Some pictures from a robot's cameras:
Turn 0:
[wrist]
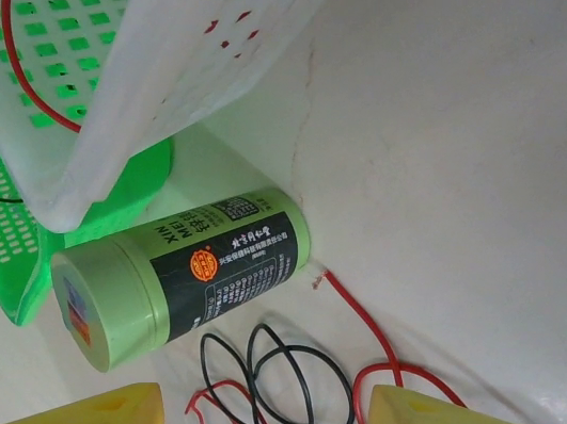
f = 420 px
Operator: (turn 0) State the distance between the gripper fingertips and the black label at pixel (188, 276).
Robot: roughly 7.5 centimeters
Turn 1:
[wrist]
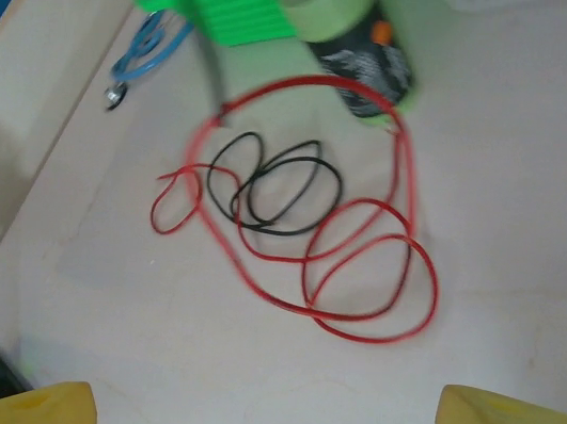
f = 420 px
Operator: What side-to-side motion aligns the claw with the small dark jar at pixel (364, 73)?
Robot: Around 6.0 centimeters right.
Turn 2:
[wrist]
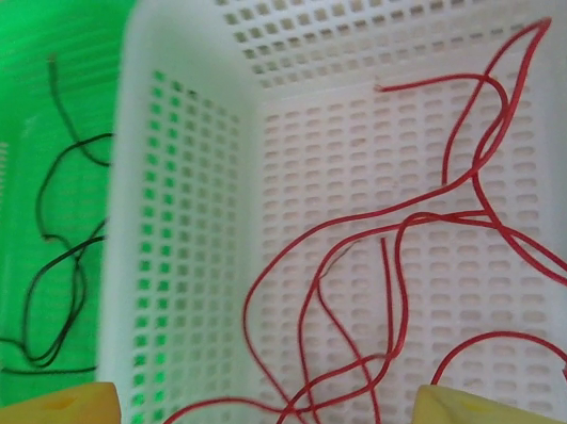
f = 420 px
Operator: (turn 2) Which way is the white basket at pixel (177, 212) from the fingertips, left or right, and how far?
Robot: Probably 5.3 centimeters left.
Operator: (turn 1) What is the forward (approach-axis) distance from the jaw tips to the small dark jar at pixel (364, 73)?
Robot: It's 20.8 centimeters.
